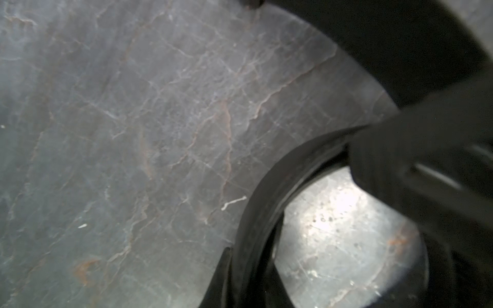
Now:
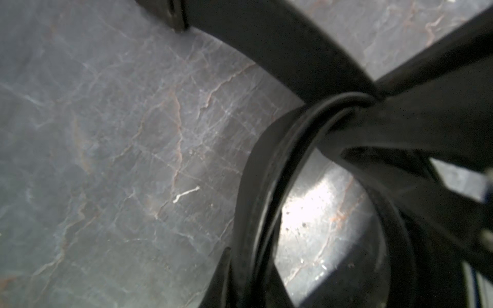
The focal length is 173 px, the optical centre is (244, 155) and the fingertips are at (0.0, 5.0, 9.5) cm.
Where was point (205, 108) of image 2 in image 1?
[254, 119]
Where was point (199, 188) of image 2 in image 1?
[246, 197]
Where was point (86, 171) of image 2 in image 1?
[149, 176]
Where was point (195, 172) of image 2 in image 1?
[243, 182]
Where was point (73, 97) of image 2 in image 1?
[140, 111]
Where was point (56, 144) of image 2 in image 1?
[126, 152]
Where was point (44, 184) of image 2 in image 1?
[117, 186]
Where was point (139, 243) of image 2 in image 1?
[191, 245]
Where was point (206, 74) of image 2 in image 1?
[256, 86]
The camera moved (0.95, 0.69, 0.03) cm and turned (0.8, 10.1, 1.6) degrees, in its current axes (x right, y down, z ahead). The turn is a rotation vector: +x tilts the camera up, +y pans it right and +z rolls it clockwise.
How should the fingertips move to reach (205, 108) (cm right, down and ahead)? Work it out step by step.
Same point in image 1: (254, 119)
Lens distortion: small
Without the rotation = (254, 119) rotated by (-0.8, -10.1, -1.6) degrees = (222, 121)
Shift in x = 222 - 205 = 17 px
Pixels from centre = 222 - 244 = -22 px
Depth = (focal length * move right - pixels from centre * move ahead) / shift = (173 * 0.95 - (-22) * 0.03) / 17 = (164.35 - (-0.66)) / 17 = 165.01 / 17 = 9.7 cm
Right of the camera = (x - centre x) * depth / focal length = (205 - 244) * 9.7 / 173 = -2.2 cm
Down from the camera = (y - centre y) * depth / focal length = (108 - 155) * 9.7 / 173 = -2.6 cm
Offset = (right, down, depth) - fingertips = (-2.2, -2.6, 9.7) - (0.0, 5.0, 9.5) = (-2.2, -7.6, 0.2) cm
If I closed now, would that point be between the fingertips? no
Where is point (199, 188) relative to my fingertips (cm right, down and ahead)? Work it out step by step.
Same point in image 1: (246, 197)
Lens distortion: small
Without the rotation = (246, 197) rotated by (-0.8, -10.1, -1.6) degrees = (216, 200)
Shift in x = 216 - 199 = 17 px
Pixels from centre = 216 - 244 = -28 px
Depth = (focal length * move right - pixels from centre * move ahead) / shift = (173 * 0.95 - (-28) * 0.03) / 17 = (164.35 - (-0.84)) / 17 = 165.19 / 17 = 9.7 cm
Right of the camera: about -2.5 cm
Down from the camera: about 1.7 cm
Offset = (right, down, depth) - fingertips = (-2.5, 1.7, 9.7) - (0.0, 5.0, 9.5) = (-2.5, -3.3, 0.2) cm
If I closed now, would that point be between the fingertips? no
